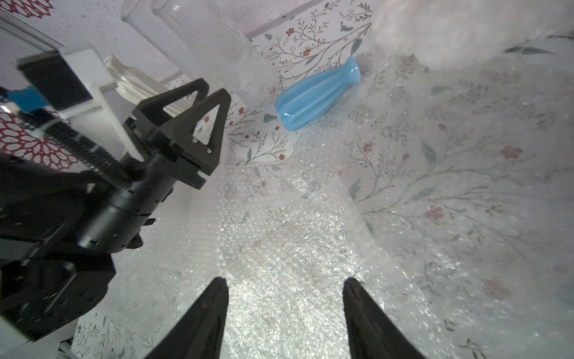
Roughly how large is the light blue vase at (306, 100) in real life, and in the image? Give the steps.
Physical size ~ 13.3 cm
Opposite edges: (279, 117), (358, 69)
Size in pixels = sqrt((358 - 279)**2 + (117 - 69)**2) = 92 px
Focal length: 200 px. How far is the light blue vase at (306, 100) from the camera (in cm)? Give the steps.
Depth = focal length * physical size / size in pixels = 200 * 13.3 / 92 = 28.9 cm
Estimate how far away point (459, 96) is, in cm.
24.2
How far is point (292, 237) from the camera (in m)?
0.30
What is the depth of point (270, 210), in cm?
33.1
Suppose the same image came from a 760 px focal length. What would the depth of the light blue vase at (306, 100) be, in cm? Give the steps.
Depth = focal length * physical size / size in pixels = 760 * 13.3 / 92 = 109.9 cm
